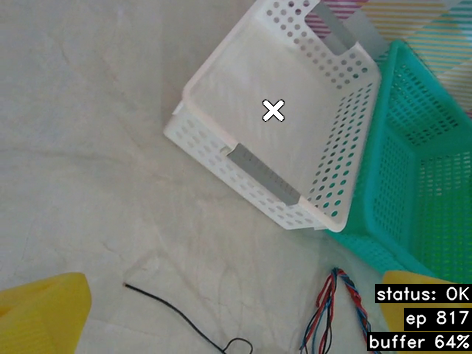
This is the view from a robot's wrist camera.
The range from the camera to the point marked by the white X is 405mm.
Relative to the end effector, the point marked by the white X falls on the right.
